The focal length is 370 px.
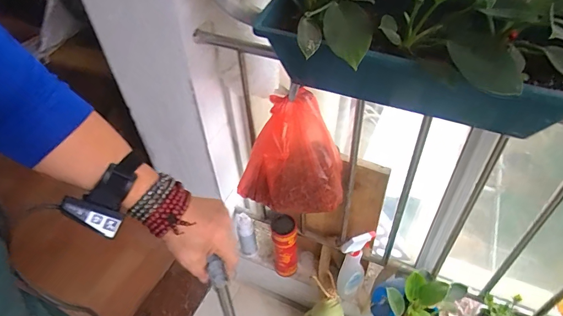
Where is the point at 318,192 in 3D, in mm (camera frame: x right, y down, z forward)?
(86, 82, 860)

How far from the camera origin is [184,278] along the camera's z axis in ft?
4.72

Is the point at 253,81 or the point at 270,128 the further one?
the point at 253,81

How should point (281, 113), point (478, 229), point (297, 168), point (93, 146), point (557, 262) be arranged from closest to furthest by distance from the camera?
point (93, 146) < point (281, 113) < point (297, 168) < point (557, 262) < point (478, 229)

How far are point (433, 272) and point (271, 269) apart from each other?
0.54 m

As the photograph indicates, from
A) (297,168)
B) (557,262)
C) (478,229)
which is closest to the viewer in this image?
(297,168)

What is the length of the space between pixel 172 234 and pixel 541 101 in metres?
0.48

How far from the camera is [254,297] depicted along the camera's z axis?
1396mm

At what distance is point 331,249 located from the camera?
1.20 m

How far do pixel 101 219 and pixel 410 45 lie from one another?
49.0 centimetres

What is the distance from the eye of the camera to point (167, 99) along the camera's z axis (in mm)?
936

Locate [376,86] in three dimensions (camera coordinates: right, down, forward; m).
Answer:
(0.144, -0.108, 0.555)

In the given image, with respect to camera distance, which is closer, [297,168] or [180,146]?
[297,168]

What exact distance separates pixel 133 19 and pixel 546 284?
1.41 meters

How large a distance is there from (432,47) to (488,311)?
796mm

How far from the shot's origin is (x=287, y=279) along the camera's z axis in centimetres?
129.7

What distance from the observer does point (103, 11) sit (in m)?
0.81

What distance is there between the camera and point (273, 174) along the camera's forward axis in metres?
0.85

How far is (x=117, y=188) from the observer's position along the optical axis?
462 millimetres

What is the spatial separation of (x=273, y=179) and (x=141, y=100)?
1.385ft

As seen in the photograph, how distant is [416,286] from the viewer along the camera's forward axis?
0.95m

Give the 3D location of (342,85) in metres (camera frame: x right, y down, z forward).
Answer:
(0.100, -0.118, 0.597)
